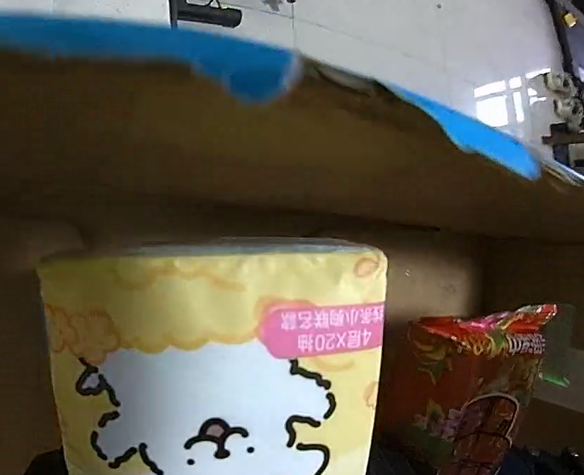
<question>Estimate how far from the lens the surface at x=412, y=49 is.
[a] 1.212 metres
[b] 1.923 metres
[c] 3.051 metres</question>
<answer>[a] 1.212 metres</answer>
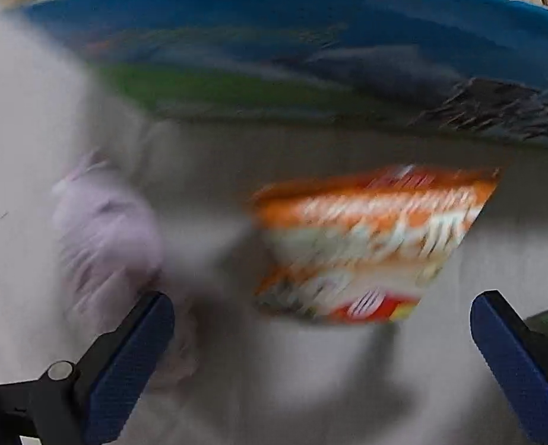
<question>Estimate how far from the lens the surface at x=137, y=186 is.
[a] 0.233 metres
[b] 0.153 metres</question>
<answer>[b] 0.153 metres</answer>
